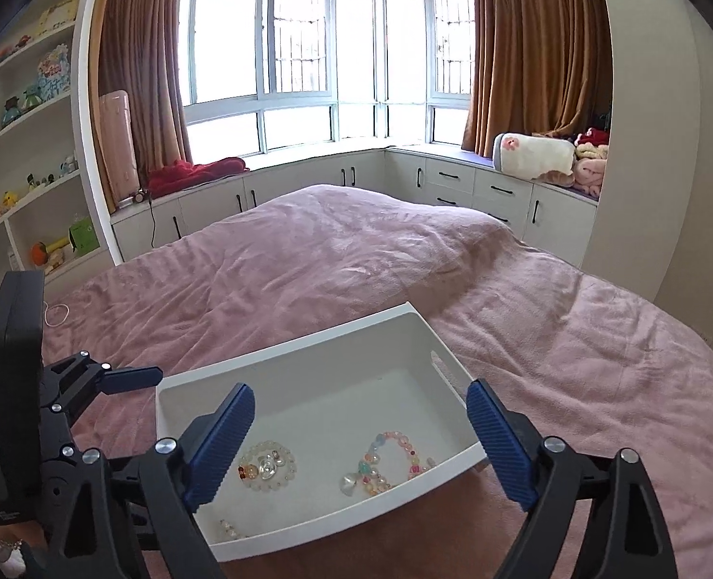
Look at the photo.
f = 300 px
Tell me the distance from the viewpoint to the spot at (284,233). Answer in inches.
30.8 in.

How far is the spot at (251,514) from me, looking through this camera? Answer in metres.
0.224 m.

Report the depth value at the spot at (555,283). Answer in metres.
0.540 m.

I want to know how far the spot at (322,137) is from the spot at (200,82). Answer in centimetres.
114.4 cm.

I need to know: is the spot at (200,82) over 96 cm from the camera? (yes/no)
Yes.

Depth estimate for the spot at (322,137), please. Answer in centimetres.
227.1 cm.

